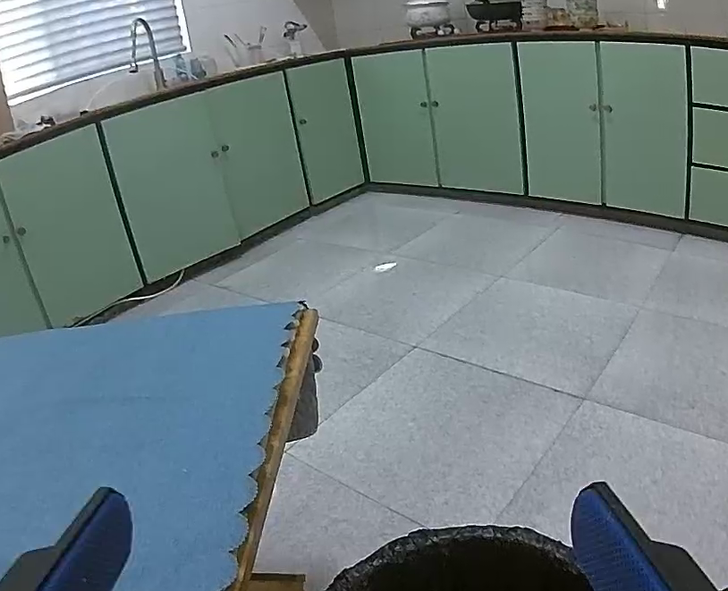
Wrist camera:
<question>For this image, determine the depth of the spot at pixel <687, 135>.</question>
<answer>1.75m</answer>
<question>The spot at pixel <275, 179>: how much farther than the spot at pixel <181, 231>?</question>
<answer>0.33m</answer>
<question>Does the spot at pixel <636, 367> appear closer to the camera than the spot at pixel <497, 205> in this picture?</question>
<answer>yes</answer>
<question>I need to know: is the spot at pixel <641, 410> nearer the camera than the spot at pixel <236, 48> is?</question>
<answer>yes</answer>
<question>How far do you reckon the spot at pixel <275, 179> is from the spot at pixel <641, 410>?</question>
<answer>1.90m</answer>
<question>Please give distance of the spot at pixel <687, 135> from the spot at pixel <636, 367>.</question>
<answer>1.07m</answer>
